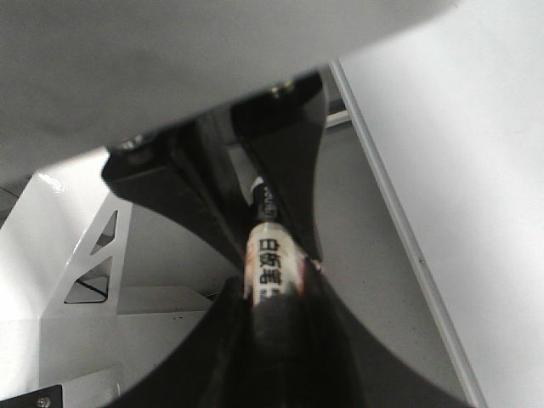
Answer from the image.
**Farther one, the point at <490, 101> or the point at <329, 215>?**
point at <329, 215>

**Farther one, the point at <95, 359> or the point at <354, 328>?**
point at <95, 359>

**Farther one, the point at <443, 293> or the point at <331, 295>?**
point at <443, 293>

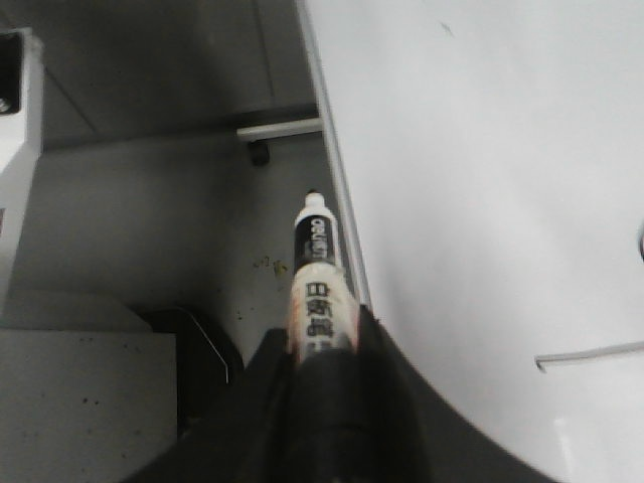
**Farther one, the point at <79, 340> or the point at <477, 378>?**
point at <79, 340>

**Farther one, the point at <190, 321> or the point at <470, 324>?**
point at <190, 321>

**Farther one, the point at <235, 228> or the point at <455, 176>?**
point at <235, 228>

